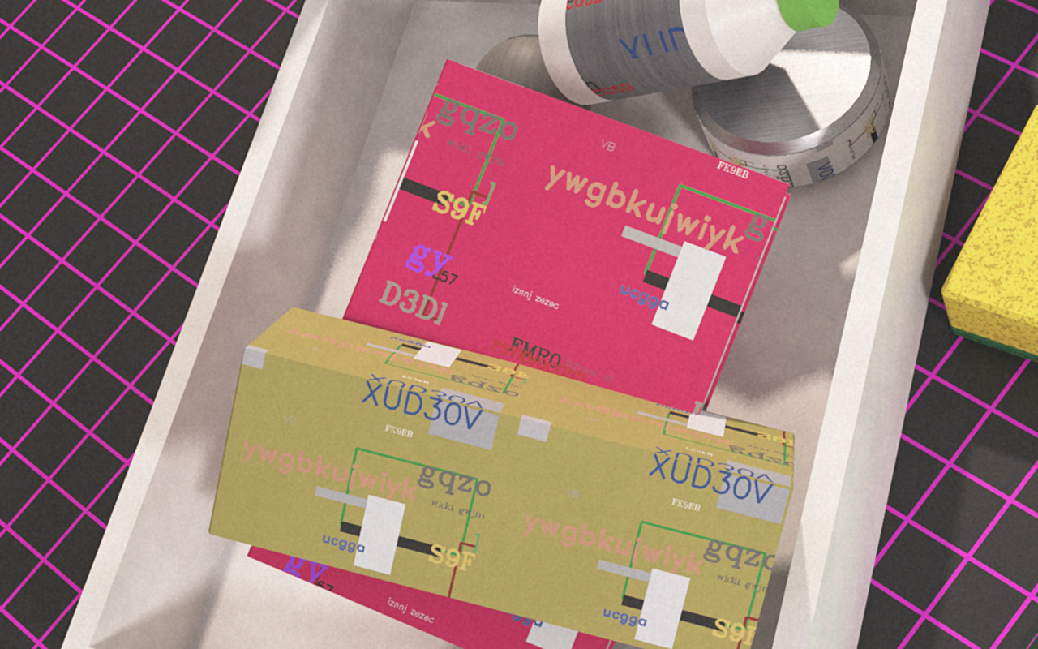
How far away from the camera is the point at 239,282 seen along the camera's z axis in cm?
88.7

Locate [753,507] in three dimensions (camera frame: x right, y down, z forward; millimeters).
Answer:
(83, 65, 708)

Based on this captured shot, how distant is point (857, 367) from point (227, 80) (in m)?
0.418

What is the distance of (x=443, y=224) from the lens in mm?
791

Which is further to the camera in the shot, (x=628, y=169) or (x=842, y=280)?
(x=842, y=280)

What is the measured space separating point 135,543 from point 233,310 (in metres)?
0.116

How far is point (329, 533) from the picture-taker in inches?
28.84

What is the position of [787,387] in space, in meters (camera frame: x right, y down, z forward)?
(0.114, 0.027, 0.847)

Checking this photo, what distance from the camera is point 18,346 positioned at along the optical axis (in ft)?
3.259

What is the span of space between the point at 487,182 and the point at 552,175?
26mm

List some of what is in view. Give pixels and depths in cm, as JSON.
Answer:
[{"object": "can", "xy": [802, 105], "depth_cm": 87.0}]

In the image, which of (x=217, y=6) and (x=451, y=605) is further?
(x=217, y=6)

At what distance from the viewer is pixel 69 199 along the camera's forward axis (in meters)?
1.030

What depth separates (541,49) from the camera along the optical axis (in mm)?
887

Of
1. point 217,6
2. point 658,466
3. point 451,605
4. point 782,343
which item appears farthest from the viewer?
point 217,6

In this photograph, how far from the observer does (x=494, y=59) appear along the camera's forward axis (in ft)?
2.988

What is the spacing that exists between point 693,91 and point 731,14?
69mm

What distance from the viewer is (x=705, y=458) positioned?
2.343 feet
